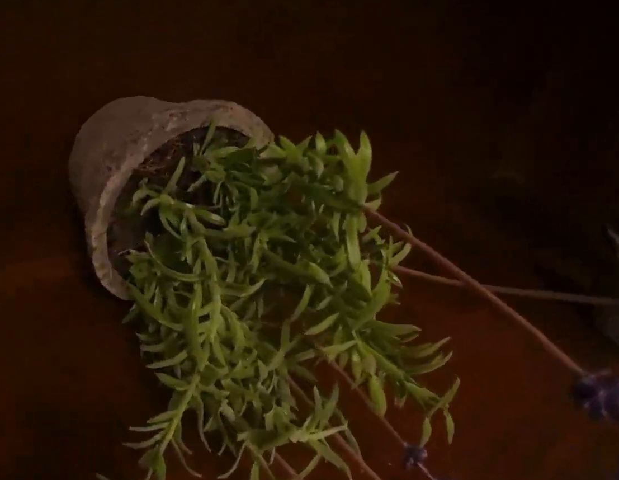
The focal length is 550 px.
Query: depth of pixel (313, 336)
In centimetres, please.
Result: 17.2
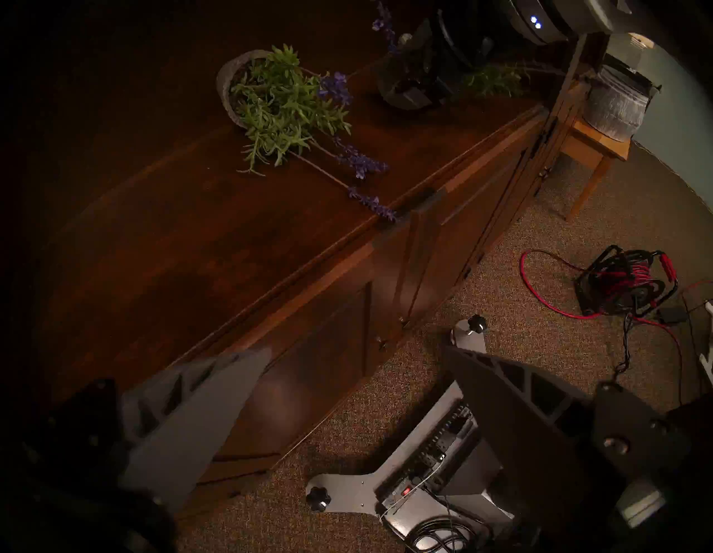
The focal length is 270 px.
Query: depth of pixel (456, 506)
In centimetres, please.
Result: 58.8
